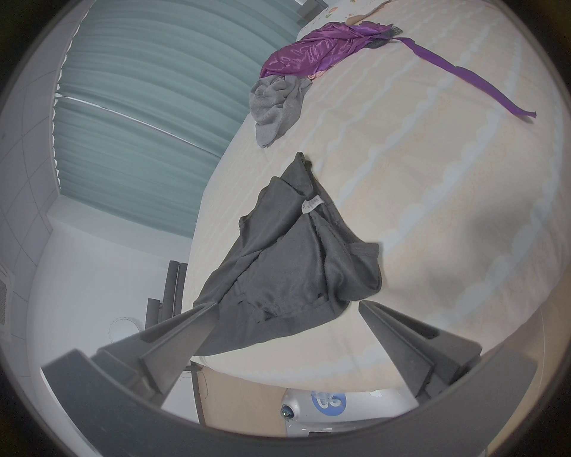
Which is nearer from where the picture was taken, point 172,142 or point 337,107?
point 337,107

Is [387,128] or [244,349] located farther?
[244,349]

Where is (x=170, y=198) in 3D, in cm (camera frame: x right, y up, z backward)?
(-157.0, 41.7, -178.1)

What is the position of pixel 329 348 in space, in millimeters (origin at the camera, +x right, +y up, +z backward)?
(44, -118, -125)

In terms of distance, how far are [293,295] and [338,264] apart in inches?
2.79

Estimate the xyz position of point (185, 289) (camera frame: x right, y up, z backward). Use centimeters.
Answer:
(-65.3, -39.8, -85.6)

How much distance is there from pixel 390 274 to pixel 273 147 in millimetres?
375

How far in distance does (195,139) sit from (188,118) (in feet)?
0.760

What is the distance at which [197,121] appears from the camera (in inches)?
46.88

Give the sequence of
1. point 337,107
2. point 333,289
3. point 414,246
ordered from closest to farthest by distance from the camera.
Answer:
point 414,246
point 333,289
point 337,107

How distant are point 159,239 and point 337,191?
281.7 centimetres

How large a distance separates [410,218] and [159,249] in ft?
9.222

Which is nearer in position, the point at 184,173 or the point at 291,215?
the point at 291,215

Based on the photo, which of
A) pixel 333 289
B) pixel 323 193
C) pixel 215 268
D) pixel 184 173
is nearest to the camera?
pixel 333 289

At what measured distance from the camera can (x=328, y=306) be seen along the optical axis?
5.40 inches

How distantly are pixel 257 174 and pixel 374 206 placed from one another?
1.076 feet

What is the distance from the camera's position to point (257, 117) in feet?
1.121

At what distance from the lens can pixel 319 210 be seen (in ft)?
0.592

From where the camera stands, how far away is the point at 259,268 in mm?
223

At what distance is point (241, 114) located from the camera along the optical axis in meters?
1.262

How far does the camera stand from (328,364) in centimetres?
12.0

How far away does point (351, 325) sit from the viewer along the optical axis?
0.118m

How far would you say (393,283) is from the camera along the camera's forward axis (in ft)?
0.339
